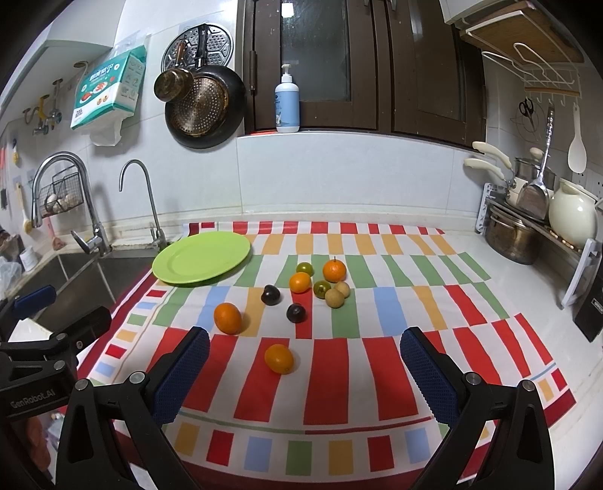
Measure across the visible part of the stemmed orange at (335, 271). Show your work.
Real size ≈ 4.0 cm
Opposite edges: (322, 271), (346, 271)
Apparent size = 346 − 322 = 24 px
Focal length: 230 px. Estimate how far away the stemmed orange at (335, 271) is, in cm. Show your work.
Depth = focal length × real size ÷ apparent size = 230 × 4.0 ÷ 24 = 38.3 cm
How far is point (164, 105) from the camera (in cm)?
44.2
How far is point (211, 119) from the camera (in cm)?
44.4
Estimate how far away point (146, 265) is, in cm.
49.5
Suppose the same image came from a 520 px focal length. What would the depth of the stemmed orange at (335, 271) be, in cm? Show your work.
Depth = focal length × real size ÷ apparent size = 520 × 4.0 ÷ 24 = 86.7 cm
